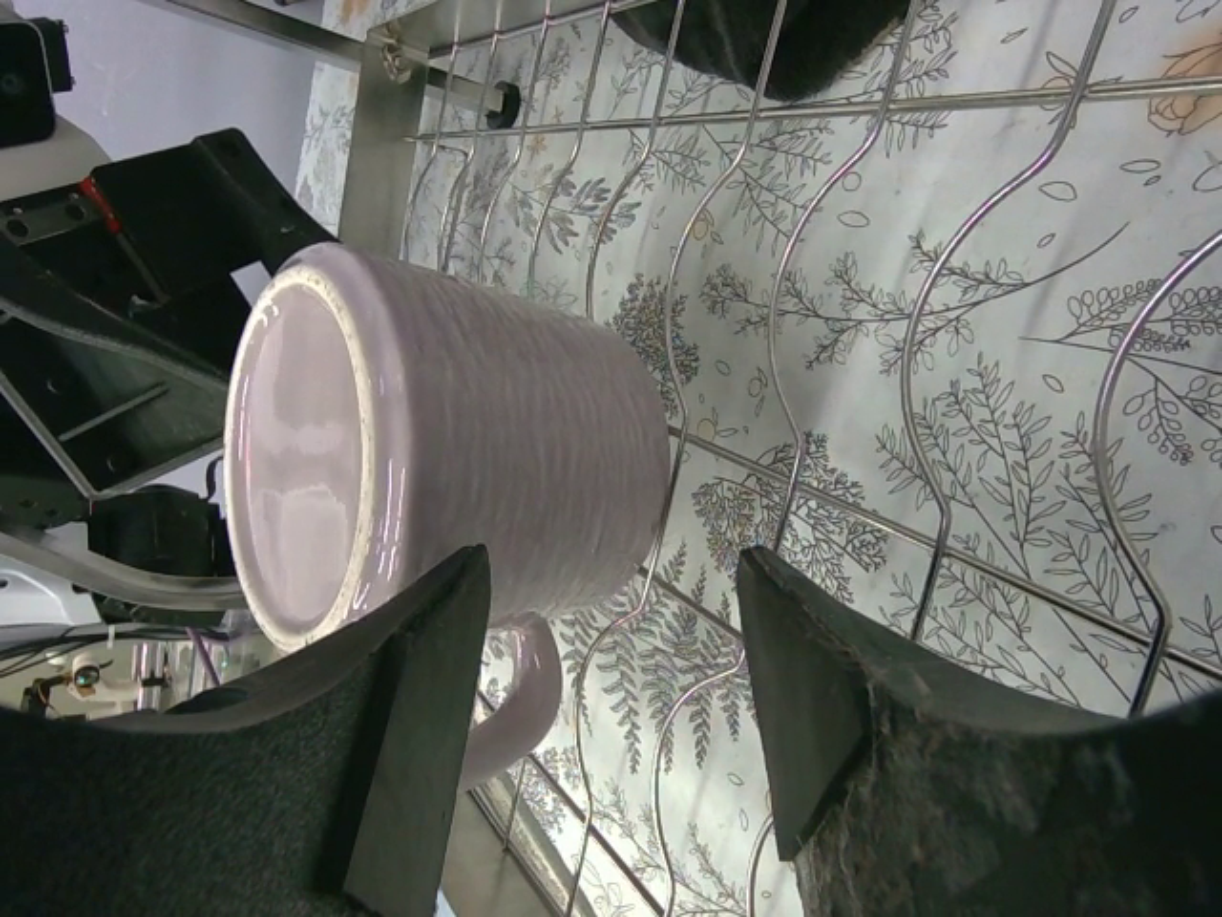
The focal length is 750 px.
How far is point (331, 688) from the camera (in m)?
0.08
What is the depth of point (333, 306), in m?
0.16
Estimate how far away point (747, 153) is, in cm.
24.9
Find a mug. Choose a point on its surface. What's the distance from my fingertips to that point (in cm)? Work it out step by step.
Where the fingertips would meet: pixel (614, 560), depth ≈ 14.9 cm
Mug: pixel (417, 415), depth ≈ 14.4 cm
Ahead = object depth − fingertip depth = 14.4 − 14.9 = -0.5 cm
Right of the fingertips ≈ -3.8 cm
Down from the fingertips ≈ -2.9 cm
Distance = √(ahead² + right² + down²) = √((-0.5)² + (-3.8)² + (-2.9)²) = 4.8 cm
